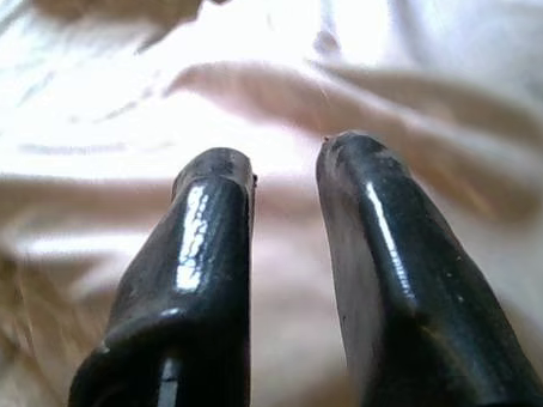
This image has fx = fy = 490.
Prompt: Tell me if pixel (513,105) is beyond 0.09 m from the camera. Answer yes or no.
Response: Yes

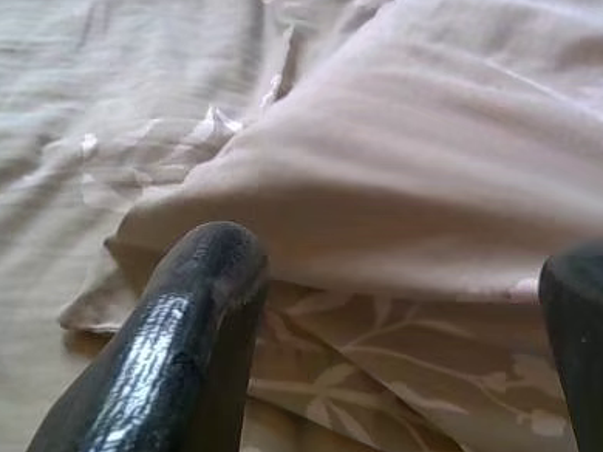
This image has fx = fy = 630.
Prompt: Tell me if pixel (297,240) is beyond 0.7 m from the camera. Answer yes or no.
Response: No

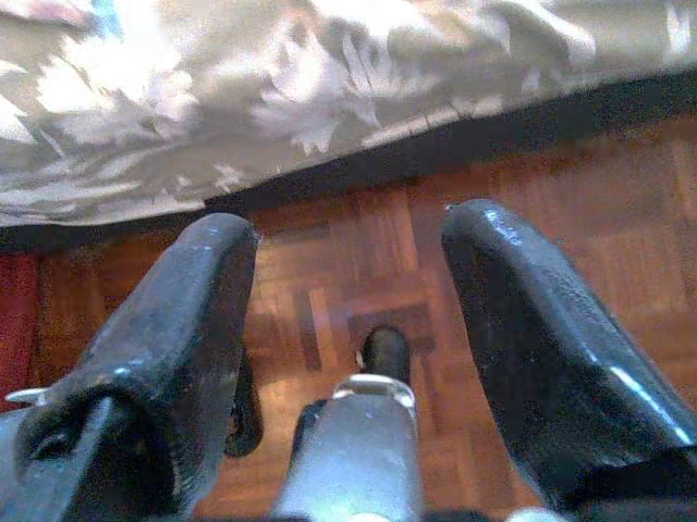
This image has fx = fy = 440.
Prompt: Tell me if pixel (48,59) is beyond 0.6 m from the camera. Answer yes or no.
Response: No

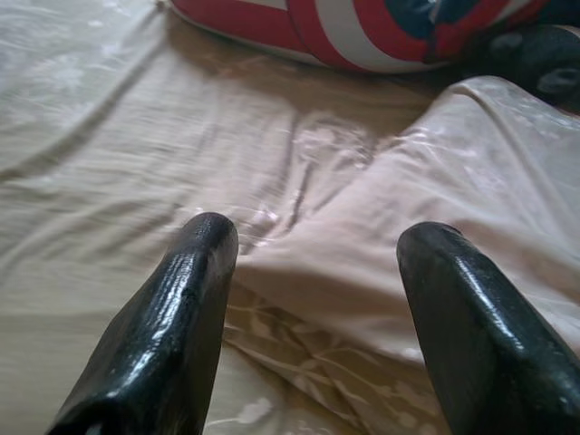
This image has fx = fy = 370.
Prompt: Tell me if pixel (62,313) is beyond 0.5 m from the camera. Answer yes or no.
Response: No

